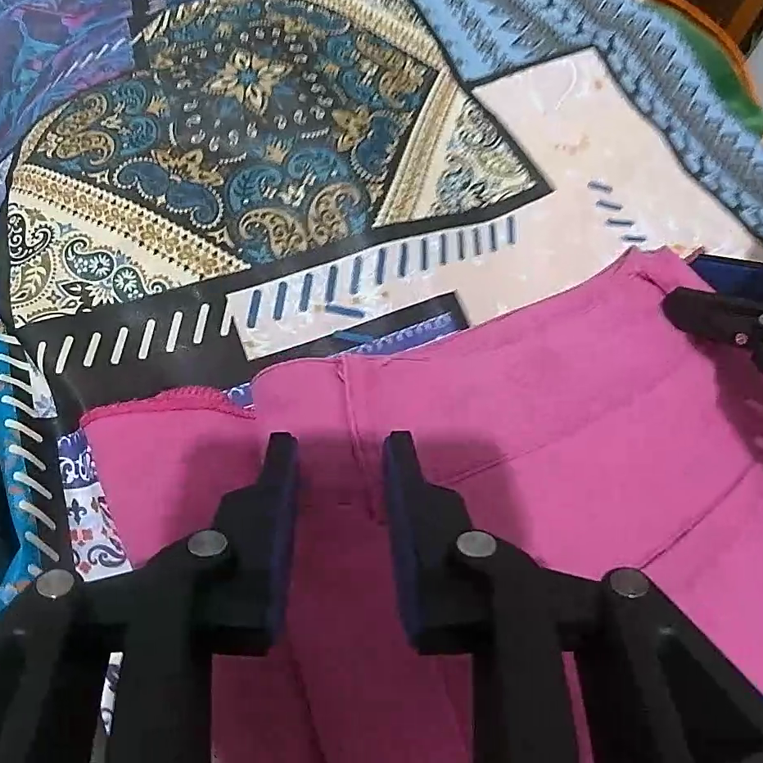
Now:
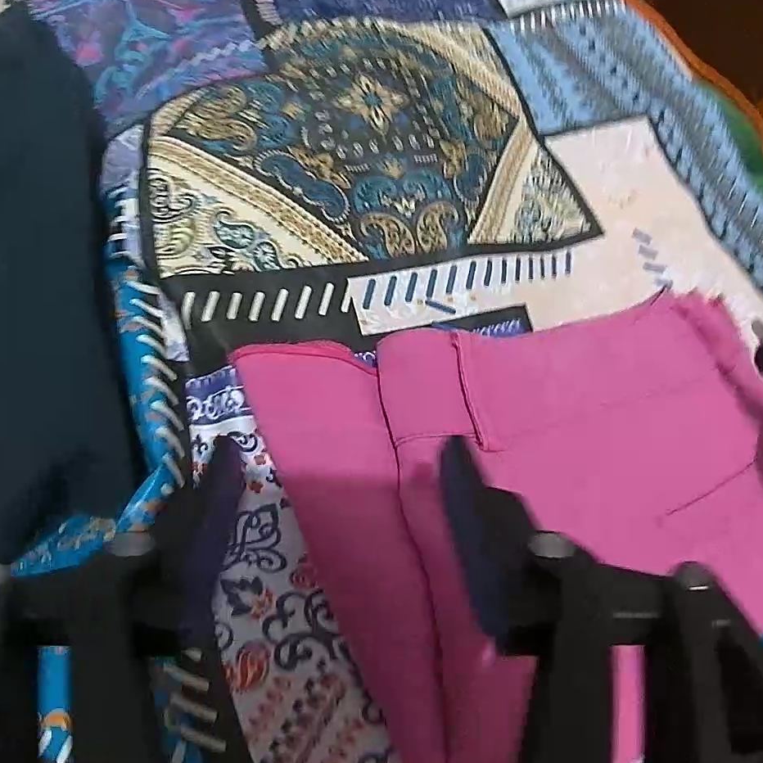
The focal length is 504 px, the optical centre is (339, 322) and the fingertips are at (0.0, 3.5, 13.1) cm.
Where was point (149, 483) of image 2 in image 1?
[16, 563]
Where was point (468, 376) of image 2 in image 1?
[358, 414]
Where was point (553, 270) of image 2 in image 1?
[492, 243]
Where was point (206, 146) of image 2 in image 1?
[63, 167]
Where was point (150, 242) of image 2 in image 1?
[5, 289]
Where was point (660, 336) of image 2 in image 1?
[623, 314]
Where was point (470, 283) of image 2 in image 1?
[380, 276]
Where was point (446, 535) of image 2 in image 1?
[328, 639]
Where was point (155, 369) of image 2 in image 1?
[17, 434]
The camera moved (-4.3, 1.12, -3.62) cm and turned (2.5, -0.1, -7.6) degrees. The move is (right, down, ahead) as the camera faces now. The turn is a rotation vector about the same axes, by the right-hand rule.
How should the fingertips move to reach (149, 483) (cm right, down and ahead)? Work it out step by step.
Same point in image 1: (16, 563)
Lens distortion: too large to triangulate
Estimated depth ≈ 14.5 cm
Right of the camera ≈ -6.0 cm
Down from the camera ≈ 5.1 cm
From the fingertips = (right, down, depth) − fingertips = (-6.0, 5.1, 14.5) − (0.0, 3.5, 13.1) = (-6.0, 1.6, 1.4) cm
Would closing now pinch that exact spot? no
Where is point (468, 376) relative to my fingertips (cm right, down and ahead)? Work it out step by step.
Same point in image 1: (358, 414)
Lens distortion: small
Corrected for the turn = (358, 414) rotated by (-2.5, 0.1, 7.6) degrees = (345, 439)
Disparity in x = 345 − 468 = -123 px
Pixels from centre = 345 − 339 = 6 px
Depth = (focal length × move right − pixels from centre × move ahead) / disparity = (504 × (-4.3) − 6 × (-3.62)) / (-123) = (-2167.2 − (-21.72)) / (-123) = -2145.48 / (-123) = 17.4 cm
Right of the camera = (x − centre x) × depth / focal length = (468 − 339) × 17.4 / 504 = 4.5 cm
Down from the camera = (y − centre y) × depth / focal length = (376 − 322) × 17.4 / 504 = 1.9 cm
From the fingertips = (right, down, depth) − fingertips = (4.5, 1.9, 17.4) − (0.0, 3.5, 13.1) = (4.5, -1.6, 4.3) cm
Would closing now pinch that exact spot? no
